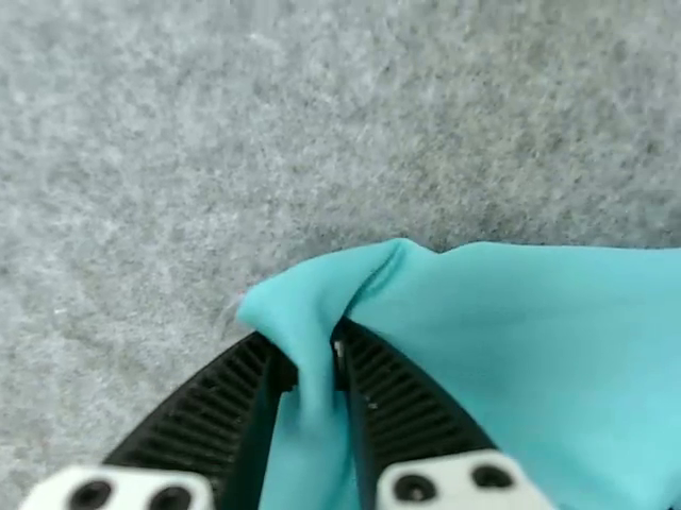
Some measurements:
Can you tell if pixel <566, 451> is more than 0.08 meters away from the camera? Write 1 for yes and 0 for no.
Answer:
1
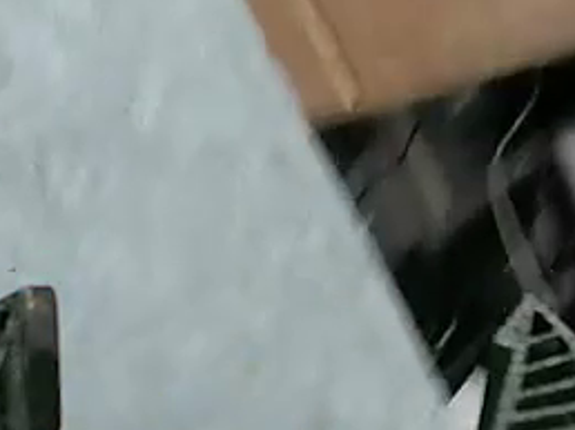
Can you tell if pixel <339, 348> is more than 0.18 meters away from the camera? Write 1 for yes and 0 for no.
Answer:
1
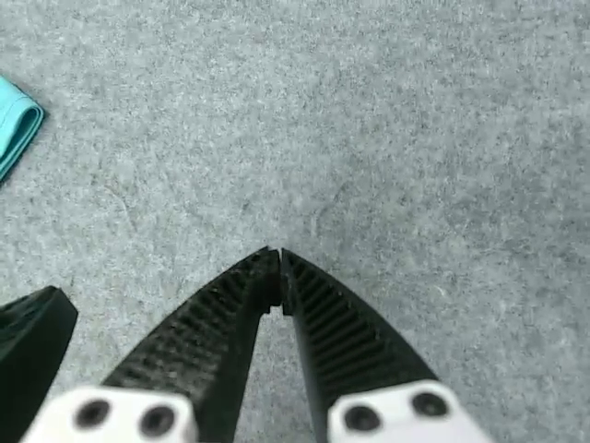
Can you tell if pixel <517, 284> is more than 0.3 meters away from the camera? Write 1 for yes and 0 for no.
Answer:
0
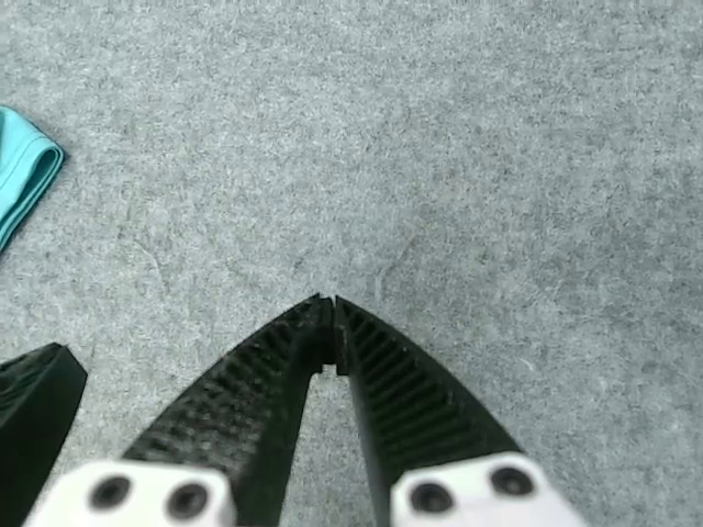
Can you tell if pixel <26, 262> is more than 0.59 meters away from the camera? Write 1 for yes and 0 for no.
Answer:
0
